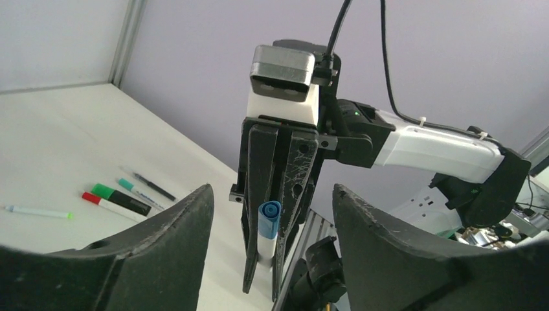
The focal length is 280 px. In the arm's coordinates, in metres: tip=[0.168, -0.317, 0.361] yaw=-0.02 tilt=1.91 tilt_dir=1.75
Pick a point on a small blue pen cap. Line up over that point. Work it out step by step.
Small blue pen cap: pixel (271, 207)
Where the gripper would land: (258, 211)
Error right in the picture ≈ 0.007 m
Error up in the picture ≈ 0.005 m
Picture right, in the arm's axes = (cos(yaw), sin(yaw)) = (cos(-0.02), sin(-0.02)) = (1.000, -0.020)
Picture up, in the arm's axes = (-sin(yaw), cos(yaw)) = (0.020, 1.000)
Move = error right × picture right + error up × picture up = 0.007 × (1.000, -0.020) + 0.005 × (0.020, 1.000) = (0.007, 0.005) m
Target = tip + move = (0.168, -0.317) + (0.007, 0.005) = (0.175, -0.312) m
Distance to move = √(0.007² + 0.005²) = 0.009 m
Lined up to begin with (within 0.02 m)? 0.009 < 0.02, so yes
